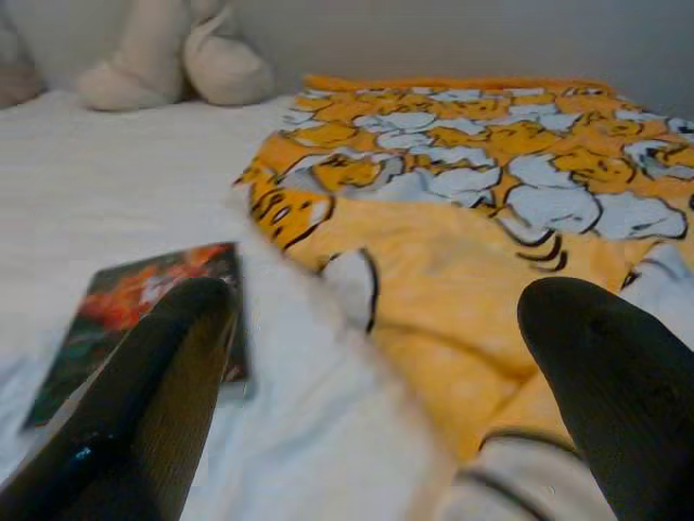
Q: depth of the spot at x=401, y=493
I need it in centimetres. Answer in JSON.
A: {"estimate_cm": 23.6}
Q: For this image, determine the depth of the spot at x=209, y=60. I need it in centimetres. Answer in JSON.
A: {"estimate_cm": 102.9}
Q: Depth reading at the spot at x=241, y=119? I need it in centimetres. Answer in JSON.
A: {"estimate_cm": 93.6}
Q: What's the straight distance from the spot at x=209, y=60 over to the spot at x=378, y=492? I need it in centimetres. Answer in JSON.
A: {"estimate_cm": 104.6}
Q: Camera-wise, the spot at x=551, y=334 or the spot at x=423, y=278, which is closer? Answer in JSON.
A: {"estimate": "spot at x=551, y=334"}
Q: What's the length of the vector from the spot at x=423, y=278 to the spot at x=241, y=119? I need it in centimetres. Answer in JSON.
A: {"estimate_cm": 74.2}
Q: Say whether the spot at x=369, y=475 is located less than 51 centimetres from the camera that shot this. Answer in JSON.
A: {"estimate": true}
